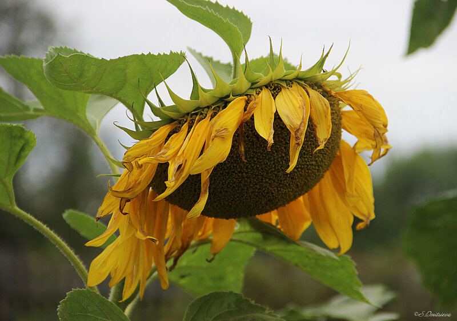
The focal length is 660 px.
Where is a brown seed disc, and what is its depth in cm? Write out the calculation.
Pixel: (259, 173)
Edges: (173, 203), (339, 142)
Size in pixels = sqrt((339 - 173)^2 + (203 - 142)^2) = 177 px
True size ≈ 14.6 cm
Distance from the camera = focal length * true size / size in pixels = 660 * 14.6 / 177 = 54.4 cm
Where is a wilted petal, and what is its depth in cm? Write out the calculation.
Pixel: (221, 136)
Edges: (197, 173), (242, 96)
Size in pixels = sqrt((242 - 197)^2 + (173 - 96)^2) = 89 px
True size ≈ 6.8 cm
Distance from the camera = focal length * true size / size in pixels = 660 * 6.8 / 89 = 50.4 cm
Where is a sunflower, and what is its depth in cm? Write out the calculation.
Pixel: (241, 167)
Edges: (88, 242), (381, 107)
Size in pixels = sqrt((381 - 88)^2 + (242 - 107)^2) = 323 px
True size ≈ 26.7 cm
Distance from the camera = focal length * true size / size in pixels = 660 * 26.7 / 323 = 54.6 cm
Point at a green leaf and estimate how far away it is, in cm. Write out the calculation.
Pixel: (111, 74)
Edges: (44, 71), (172, 73)
Size in pixels = sqrt((172 - 44)^2 + (73 - 71)^2) = 128 px
True size ≈ 10.6 cm
Distance from the camera = focal length * true size / size in pixels = 660 * 10.6 / 128 = 54.7 cm
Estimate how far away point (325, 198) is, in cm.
62.9
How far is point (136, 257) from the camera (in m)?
0.568
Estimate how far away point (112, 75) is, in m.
0.541
